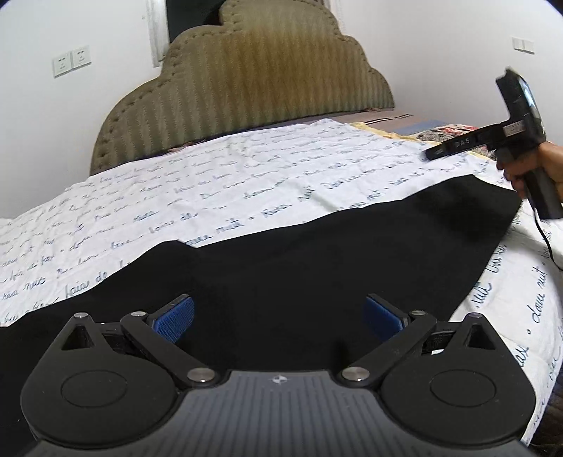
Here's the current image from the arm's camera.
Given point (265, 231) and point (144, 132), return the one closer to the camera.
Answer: Point (265, 231) is closer.
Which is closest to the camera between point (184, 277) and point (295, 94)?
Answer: It looks like point (184, 277) is nearer.
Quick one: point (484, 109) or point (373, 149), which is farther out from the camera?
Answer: Point (484, 109) is further.
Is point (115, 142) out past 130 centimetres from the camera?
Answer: nope
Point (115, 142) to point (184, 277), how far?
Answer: That's roughly 93.6 centimetres.
